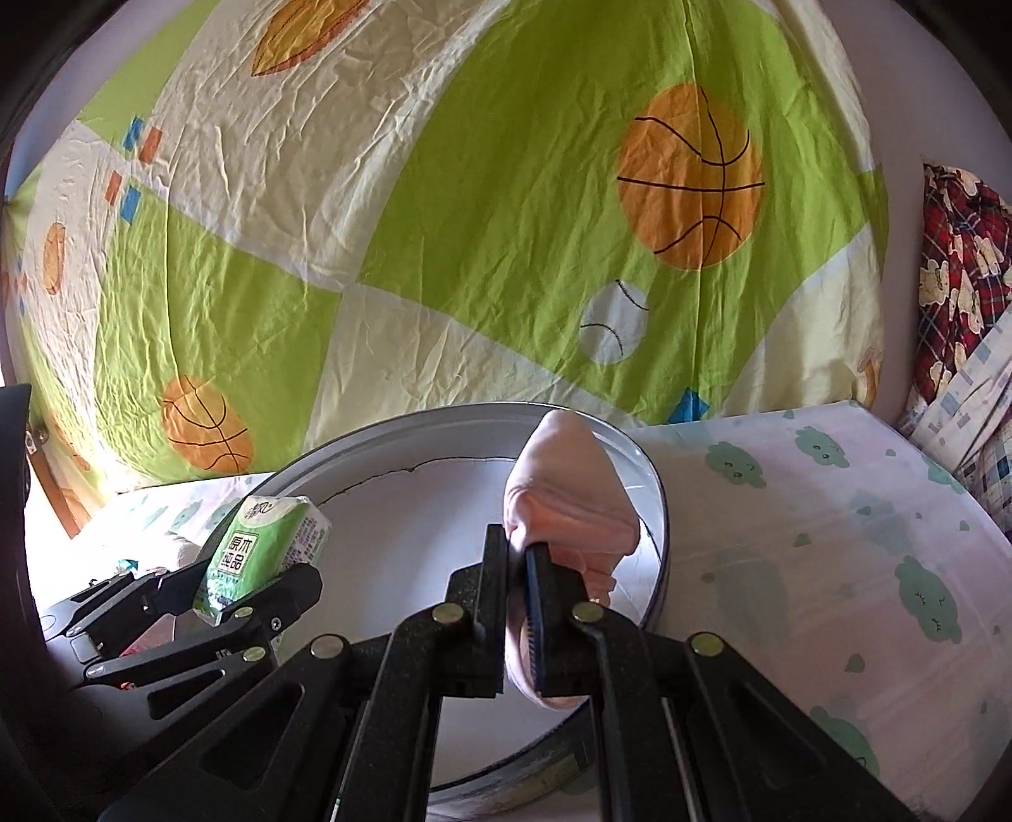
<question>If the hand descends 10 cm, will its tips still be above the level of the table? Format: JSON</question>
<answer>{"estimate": false}</answer>
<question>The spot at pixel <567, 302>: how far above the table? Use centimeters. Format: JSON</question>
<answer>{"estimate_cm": 12.0}</answer>
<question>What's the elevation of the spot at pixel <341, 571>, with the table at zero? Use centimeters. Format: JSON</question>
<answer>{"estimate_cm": 0.0}</answer>
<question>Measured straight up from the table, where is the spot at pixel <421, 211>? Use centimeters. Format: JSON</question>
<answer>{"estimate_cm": 21.7}</answer>
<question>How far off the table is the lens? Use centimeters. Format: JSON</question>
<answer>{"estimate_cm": 17.3}</answer>
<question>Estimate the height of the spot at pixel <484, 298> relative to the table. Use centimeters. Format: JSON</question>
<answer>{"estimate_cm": 13.3}</answer>
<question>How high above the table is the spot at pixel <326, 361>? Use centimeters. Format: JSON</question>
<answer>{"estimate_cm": 11.0}</answer>
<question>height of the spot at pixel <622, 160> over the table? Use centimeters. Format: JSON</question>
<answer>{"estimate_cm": 23.6}</answer>
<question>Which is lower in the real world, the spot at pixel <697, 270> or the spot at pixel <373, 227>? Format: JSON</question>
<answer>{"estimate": "spot at pixel <697, 270>"}</answer>
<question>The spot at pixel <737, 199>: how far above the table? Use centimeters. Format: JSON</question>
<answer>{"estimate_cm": 20.2}</answer>
